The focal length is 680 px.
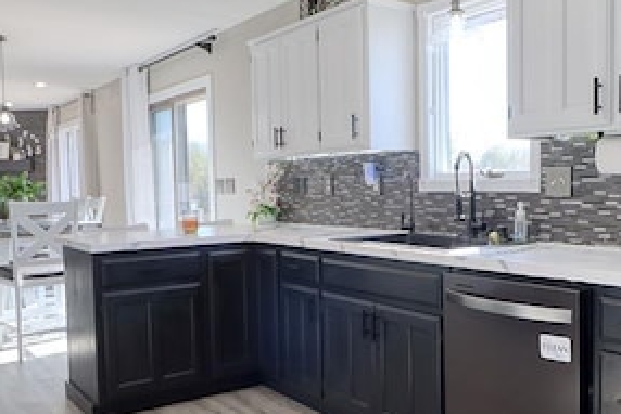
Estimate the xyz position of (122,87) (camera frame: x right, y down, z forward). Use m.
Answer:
(-1.92, -1.23, 7.35)

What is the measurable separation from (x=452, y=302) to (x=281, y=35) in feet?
7.27

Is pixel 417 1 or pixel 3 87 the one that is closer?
pixel 417 1

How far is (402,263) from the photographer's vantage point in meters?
2.71

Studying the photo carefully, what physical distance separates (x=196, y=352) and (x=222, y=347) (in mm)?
146

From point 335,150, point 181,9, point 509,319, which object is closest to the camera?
point 509,319

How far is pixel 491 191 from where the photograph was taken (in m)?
3.10

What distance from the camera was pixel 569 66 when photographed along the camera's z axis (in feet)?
7.77

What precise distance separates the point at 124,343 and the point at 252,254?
31.5 inches

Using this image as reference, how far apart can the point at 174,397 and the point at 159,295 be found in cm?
57

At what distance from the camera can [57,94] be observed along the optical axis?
376 inches

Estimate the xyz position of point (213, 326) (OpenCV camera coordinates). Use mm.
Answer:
(-503, 641, 3683)

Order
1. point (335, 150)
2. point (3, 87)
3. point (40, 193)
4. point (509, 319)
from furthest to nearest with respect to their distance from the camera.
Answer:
point (40, 193)
point (3, 87)
point (335, 150)
point (509, 319)

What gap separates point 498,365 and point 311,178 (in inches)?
95.0

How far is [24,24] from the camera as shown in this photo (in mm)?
5487

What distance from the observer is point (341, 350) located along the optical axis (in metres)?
3.12

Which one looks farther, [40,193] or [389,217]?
[40,193]

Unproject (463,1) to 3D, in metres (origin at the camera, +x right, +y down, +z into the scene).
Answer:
(0.75, -0.99, 3.26)

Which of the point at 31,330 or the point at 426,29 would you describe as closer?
the point at 426,29

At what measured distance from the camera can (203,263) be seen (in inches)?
143

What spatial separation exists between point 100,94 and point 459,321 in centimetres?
682

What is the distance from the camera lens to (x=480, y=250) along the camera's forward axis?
2.59 metres

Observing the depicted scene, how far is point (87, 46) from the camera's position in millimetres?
6238
